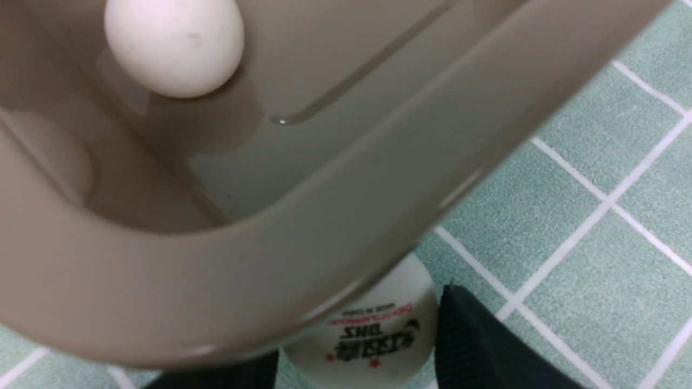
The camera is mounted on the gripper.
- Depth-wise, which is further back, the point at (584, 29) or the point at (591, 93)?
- The point at (591, 93).
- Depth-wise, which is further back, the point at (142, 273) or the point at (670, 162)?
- The point at (670, 162).
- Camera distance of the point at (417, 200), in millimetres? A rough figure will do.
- 67 millimeters.
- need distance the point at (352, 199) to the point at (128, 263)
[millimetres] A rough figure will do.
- 30 millimeters.
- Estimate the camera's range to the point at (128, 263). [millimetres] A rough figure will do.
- 63 millimeters.
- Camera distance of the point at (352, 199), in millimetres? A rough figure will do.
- 67 millimeters.
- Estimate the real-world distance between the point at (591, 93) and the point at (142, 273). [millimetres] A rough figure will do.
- 177 millimeters.
